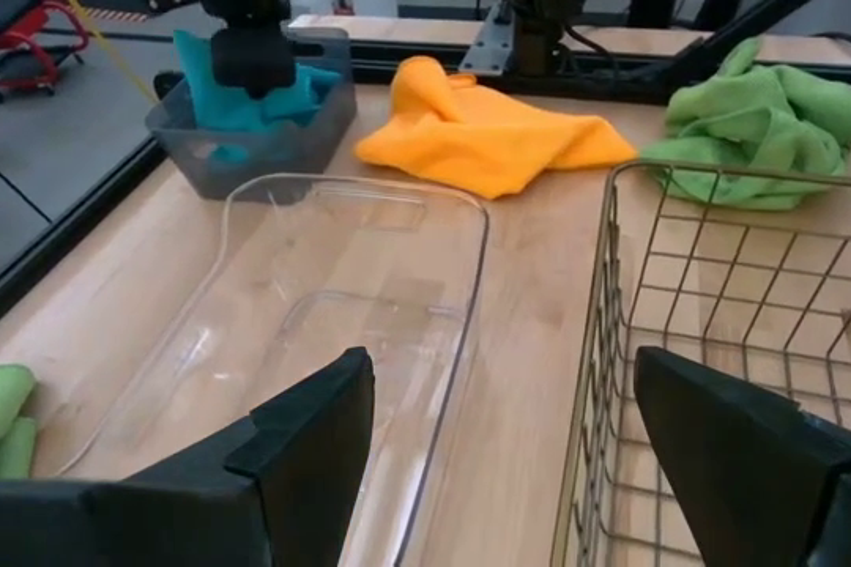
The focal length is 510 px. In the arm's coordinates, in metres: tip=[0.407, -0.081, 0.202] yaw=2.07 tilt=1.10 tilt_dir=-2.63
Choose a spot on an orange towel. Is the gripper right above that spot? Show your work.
Orange towel: pixel (467, 139)
Where the gripper would land: below the image
Error right in the image ≈ -0.004 m
Error up in the image ≈ 0.341 m
Image right, in the arm's axes = (cos(yaw), sin(yaw)) = (cos(2.07), sin(2.07)) = (-0.479, 0.878)
Image up, in the arm's axes = (-sin(yaw), cos(yaw)) = (-0.878, -0.479)
Move = error right × image right + error up × image up = -0.004 × (-0.479, 0.878) + 0.341 × (-0.878, -0.479) = (-0.297, -0.167) m
Goal = tip + move = (0.407, -0.081) + (-0.297, -0.167) = (0.110, -0.248) m
Distance to move = √((-0.297)² + (-0.167)²) = 0.341 m
Lined up (within 0.02 m)? 0.341 ≥ 0.02, so no
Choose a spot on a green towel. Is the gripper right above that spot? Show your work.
Green towel: pixel (771, 118)
Where the gripper would land: below the image
Error right in the image ≈ 0.219 m
Error up in the image ≈ 0.284 m
Image right, in the arm's axes = (cos(yaw), sin(yaw)) = (cos(2.07), sin(2.07)) = (-0.479, 0.878)
Image up, in the arm's axes = (-sin(yaw), cos(yaw)) = (-0.878, -0.479)
Move = error right × image right + error up × image up = 0.219 × (-0.479, 0.878) + 0.284 × (-0.878, -0.479) = (-0.354, 0.056) m
Goal = tip + move = (0.407, -0.081) + (-0.354, 0.056) = (0.053, -0.025) m
Distance to move = √((-0.354)² + 0.056²) = 0.358 m
Lined up (within 0.02 m)? 0.358 ≥ 0.02, so no
